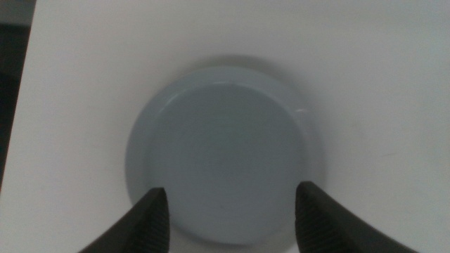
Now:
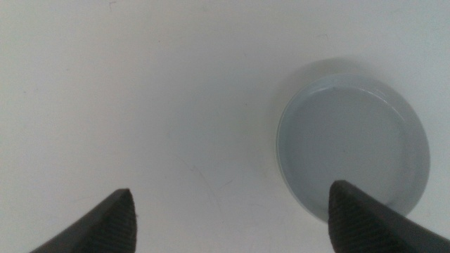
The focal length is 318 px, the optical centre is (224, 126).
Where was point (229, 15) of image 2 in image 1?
out of view
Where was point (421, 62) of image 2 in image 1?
out of view
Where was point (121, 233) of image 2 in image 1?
on the gripper
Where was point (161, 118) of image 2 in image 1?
[343, 56]
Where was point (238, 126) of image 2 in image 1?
[427, 93]
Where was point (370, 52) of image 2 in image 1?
out of view
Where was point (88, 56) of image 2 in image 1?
out of view
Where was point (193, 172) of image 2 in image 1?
[360, 126]
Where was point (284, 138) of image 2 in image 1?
out of view
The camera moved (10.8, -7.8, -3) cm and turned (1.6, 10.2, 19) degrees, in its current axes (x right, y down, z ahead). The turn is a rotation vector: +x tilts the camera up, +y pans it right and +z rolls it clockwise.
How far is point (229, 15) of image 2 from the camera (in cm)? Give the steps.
Same point in image 1: out of view, so can't triangulate
Estimated depth ≈ 41.2 cm
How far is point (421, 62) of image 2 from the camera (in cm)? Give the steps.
Same point in image 1: out of view, so can't triangulate
Estimated depth ≈ 44.4 cm
